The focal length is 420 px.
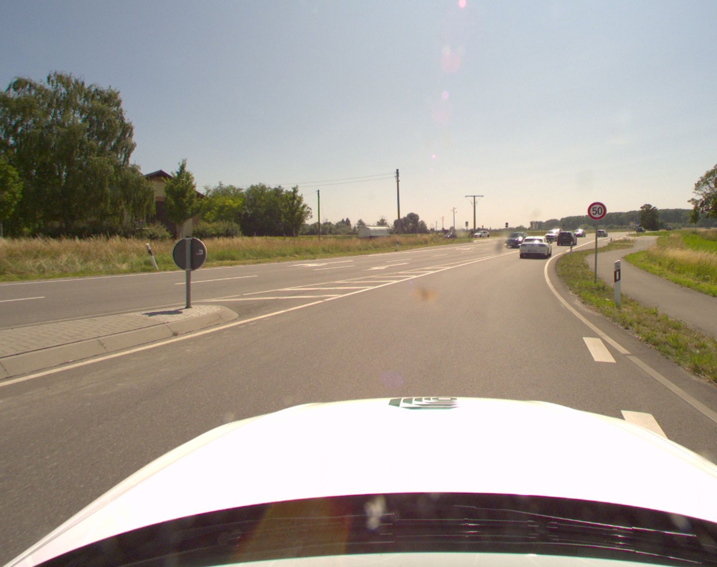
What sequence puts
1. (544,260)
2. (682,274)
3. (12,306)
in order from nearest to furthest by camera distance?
(12,306) < (682,274) < (544,260)

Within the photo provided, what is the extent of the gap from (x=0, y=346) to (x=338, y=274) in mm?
10797

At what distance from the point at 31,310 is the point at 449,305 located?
8094mm

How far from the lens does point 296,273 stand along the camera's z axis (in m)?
16.7

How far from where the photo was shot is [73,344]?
595cm

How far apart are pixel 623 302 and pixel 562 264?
11602 millimetres

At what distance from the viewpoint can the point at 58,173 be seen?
37.6 m

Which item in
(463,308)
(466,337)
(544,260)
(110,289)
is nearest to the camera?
(466,337)

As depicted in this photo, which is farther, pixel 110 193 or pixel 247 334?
pixel 110 193

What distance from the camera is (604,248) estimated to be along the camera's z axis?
130 feet

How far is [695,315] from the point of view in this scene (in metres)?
8.38

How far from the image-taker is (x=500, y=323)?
7.35m

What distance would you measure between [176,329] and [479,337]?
4.69 metres

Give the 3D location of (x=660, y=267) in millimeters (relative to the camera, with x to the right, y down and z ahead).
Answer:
(16579, -805, 20802)

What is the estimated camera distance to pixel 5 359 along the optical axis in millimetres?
5320

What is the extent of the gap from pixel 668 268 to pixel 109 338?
76.6 feet

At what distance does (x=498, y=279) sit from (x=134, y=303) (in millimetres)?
10570

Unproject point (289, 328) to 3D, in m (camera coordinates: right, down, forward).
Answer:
(-1.06, 0.70, 7.23)

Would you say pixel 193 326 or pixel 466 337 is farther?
pixel 193 326

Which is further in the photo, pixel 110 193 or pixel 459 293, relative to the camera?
pixel 110 193

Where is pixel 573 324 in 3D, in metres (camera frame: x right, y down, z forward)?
(3.84, 0.73, 7.06)

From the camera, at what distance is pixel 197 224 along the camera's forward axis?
179 ft

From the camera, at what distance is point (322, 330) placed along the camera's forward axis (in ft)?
23.1
